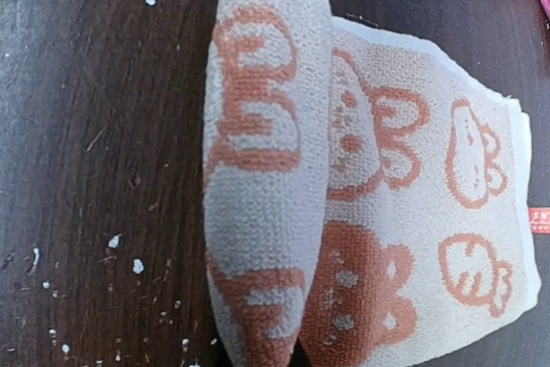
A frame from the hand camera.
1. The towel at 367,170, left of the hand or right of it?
right
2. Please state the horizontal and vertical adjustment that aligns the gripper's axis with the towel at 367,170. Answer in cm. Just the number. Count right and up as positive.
(3.6, 3.8)
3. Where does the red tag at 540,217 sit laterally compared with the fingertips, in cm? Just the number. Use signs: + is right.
17.7
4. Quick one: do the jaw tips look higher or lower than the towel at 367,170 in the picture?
lower
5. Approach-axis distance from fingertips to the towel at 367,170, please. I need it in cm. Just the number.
3.8
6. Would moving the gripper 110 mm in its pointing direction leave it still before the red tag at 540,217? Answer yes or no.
no
